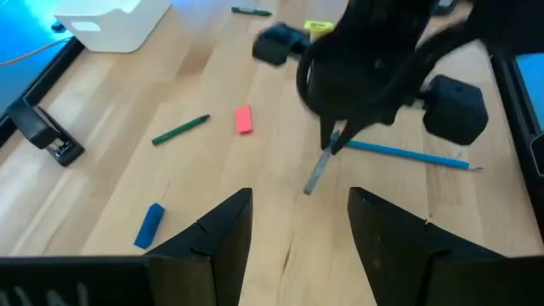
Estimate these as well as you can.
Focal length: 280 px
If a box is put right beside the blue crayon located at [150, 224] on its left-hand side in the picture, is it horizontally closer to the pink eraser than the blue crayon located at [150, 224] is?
no
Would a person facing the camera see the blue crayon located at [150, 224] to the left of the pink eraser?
no
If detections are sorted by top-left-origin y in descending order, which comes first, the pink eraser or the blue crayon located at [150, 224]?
the blue crayon
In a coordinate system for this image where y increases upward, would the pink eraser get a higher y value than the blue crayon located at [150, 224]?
yes
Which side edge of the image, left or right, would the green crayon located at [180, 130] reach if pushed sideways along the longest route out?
right
